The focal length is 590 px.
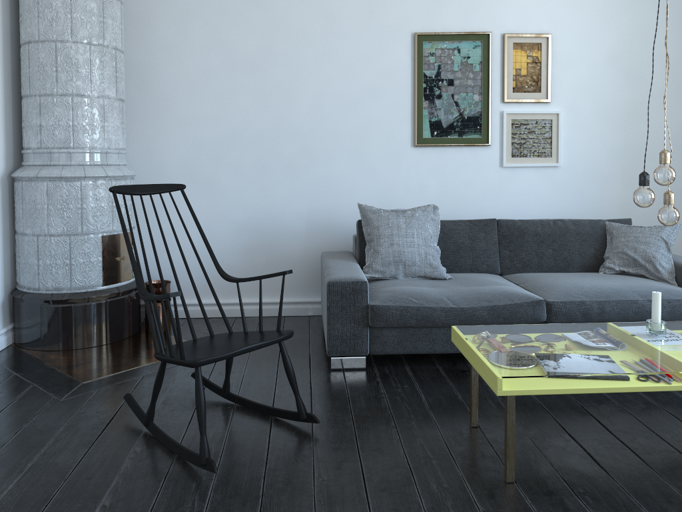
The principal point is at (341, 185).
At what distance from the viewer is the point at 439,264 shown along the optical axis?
3.56 metres

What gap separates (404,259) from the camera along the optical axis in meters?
3.53

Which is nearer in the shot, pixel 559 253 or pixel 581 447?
pixel 581 447

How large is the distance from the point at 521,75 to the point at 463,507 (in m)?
3.15

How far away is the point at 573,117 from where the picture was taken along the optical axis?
431 centimetres

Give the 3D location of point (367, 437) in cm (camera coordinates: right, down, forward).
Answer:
(11, 101, 235)

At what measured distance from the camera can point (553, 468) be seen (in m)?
2.12

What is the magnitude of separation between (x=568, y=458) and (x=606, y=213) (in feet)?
8.45

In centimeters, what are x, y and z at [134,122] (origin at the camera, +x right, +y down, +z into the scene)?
(-145, -45, 411)

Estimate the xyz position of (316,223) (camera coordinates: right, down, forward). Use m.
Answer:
(-0.18, 0.27, 4.22)

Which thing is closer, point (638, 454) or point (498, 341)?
point (638, 454)

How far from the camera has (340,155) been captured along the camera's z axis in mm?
4213

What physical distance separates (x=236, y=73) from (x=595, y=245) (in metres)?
2.71

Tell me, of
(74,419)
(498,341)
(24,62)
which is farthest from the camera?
(498,341)

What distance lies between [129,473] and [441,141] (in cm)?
294

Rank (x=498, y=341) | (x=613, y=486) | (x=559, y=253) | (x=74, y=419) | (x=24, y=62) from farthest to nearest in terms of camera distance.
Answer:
1. (x=498, y=341)
2. (x=559, y=253)
3. (x=24, y=62)
4. (x=74, y=419)
5. (x=613, y=486)

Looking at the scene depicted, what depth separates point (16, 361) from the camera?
129 inches

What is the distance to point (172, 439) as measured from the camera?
226 centimetres

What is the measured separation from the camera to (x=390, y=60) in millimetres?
4206

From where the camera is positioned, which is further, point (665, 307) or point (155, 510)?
point (665, 307)

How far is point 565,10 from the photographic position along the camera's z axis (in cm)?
428

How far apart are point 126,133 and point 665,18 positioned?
3990mm

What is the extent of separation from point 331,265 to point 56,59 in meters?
2.03
